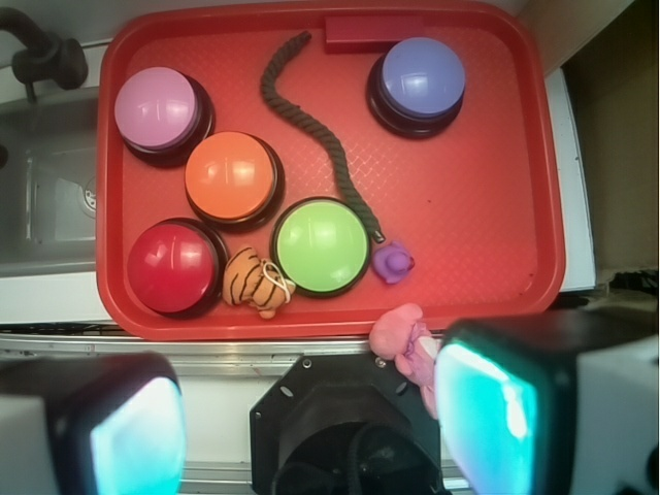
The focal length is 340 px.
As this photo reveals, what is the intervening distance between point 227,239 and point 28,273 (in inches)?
8.25

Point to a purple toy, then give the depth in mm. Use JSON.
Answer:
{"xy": [393, 262], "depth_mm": 286}

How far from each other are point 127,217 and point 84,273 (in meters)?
0.073

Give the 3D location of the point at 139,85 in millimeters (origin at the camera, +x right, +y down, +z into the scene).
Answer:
(-147, -142, 277)

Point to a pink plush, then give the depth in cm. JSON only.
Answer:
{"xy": [401, 335], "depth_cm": 27.0}

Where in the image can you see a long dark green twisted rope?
(317, 126)

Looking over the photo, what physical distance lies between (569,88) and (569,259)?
174 millimetres

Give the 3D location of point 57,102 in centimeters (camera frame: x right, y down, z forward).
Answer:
(-26.4, -15.5, 32.7)

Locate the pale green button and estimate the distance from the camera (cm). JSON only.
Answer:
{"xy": [322, 244], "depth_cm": 27.4}

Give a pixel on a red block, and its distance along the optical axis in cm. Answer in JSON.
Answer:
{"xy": [373, 31], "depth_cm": 29.8}

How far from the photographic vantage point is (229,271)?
11.12 inches

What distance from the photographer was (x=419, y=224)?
301 millimetres

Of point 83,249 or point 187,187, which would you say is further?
point 83,249

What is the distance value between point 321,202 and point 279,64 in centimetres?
13.8

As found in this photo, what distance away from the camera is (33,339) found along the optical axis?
30.7cm

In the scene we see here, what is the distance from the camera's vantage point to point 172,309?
0.278 metres

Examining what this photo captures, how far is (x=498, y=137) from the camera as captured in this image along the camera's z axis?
1.010 feet

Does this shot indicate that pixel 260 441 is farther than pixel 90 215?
No

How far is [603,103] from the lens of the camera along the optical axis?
28.6 centimetres

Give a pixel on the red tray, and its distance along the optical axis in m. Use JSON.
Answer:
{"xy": [485, 206], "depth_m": 0.303}

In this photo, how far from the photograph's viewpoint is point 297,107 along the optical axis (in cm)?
30.1

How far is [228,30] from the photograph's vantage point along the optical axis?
0.310 m
